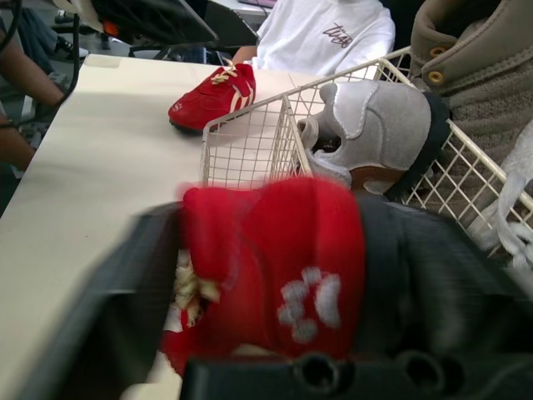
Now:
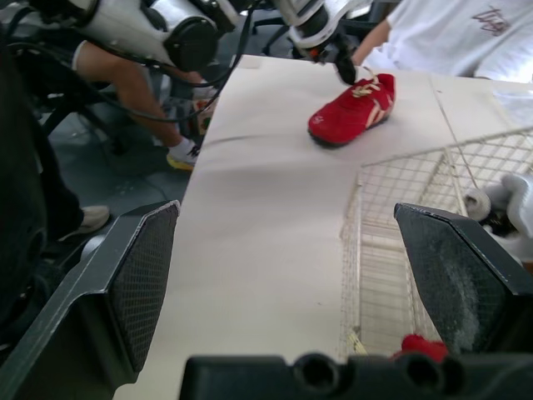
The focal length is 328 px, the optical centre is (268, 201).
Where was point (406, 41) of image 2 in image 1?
[272, 55]
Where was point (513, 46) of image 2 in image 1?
[356, 55]
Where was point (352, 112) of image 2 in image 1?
[213, 98]
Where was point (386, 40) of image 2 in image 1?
[256, 55]
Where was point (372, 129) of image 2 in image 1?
[237, 118]
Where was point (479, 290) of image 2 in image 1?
on the gripper
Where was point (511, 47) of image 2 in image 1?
[355, 56]
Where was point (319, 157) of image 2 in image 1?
[182, 143]
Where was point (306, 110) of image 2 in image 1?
[169, 104]
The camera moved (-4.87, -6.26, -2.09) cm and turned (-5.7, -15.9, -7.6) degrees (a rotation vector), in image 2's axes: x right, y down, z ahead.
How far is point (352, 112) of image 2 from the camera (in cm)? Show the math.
Match in image 1: (213, 98)
Lens distortion: small
Corrected for the turn = (213, 98) rotated by (5.7, 15.9, 7.6) degrees = (321, 61)
Shift in y = 61 - 112 = -51 px
Pixels from centre = 61 - 201 = -140 px
Depth = (focal length * move down - pixels from centre * move ahead) / shift = (328 * (-6.26) - (-140) * (-2.09)) / (-51) = (-2053.28 - 292.6) / (-51) = -2345.88 / (-51) = 46.0 cm
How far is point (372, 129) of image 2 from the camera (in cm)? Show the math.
Match in image 1: (237, 118)
Lens distortion: small
Corrected for the turn = (237, 118) rotated by (5.7, 15.9, 7.6) degrees = (343, 83)
Shift in y = 83 - 129 = -46 px
Pixels from centre = 83 - 201 = -118 px
Depth = (focal length * move down - pixels from centre * move ahead) / shift = (328 * (-6.26) - (-118) * (-2.09)) / (-46) = (-2053.28 - 246.62) / (-46) = -2299.9 / (-46) = 50.0 cm
